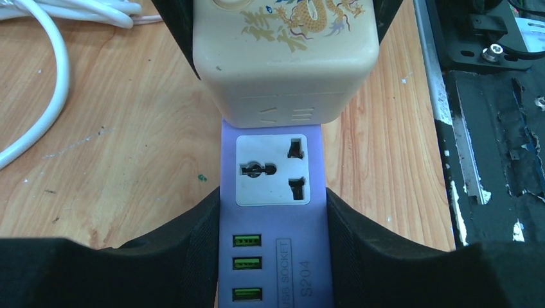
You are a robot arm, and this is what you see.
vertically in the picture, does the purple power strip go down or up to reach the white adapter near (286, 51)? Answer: up
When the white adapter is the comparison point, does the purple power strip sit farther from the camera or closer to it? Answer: farther
